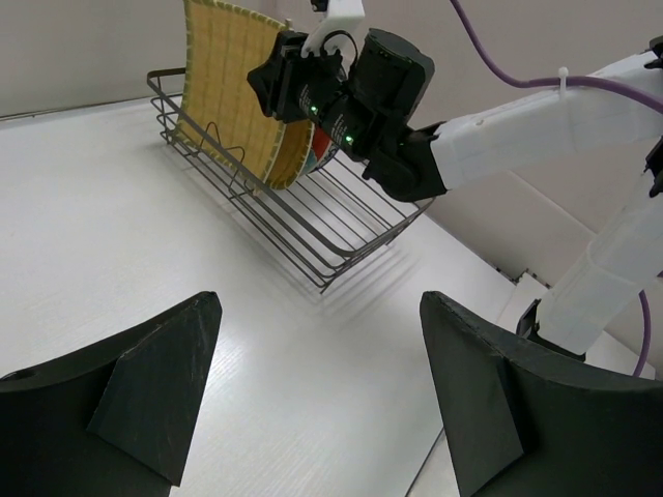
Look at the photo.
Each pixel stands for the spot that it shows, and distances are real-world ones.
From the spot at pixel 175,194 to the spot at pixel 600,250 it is 53.4 cm.
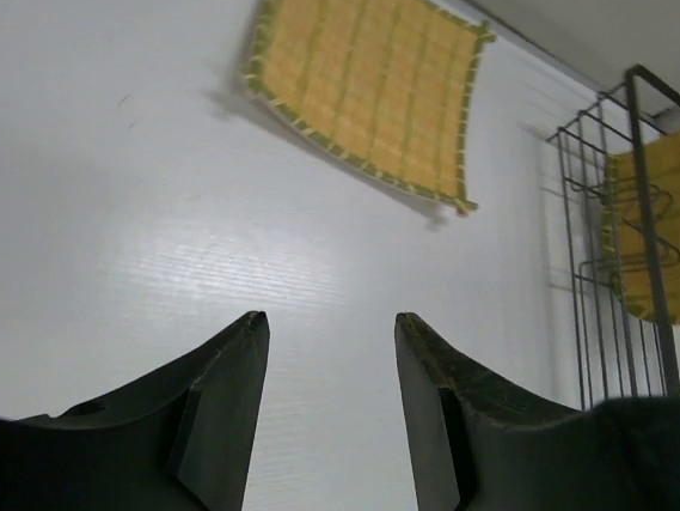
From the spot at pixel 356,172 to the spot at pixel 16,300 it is 24.0 cm.
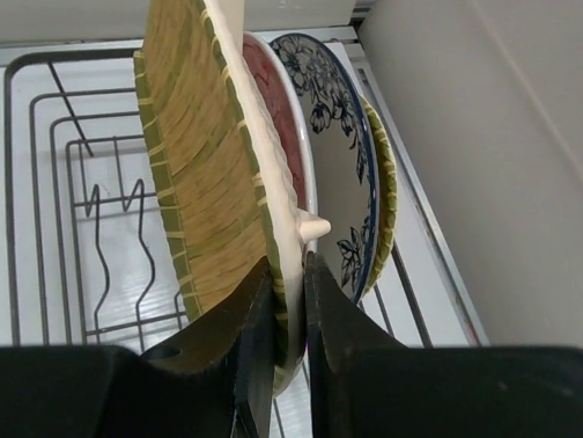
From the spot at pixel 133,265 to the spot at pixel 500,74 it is 38.1 cm.
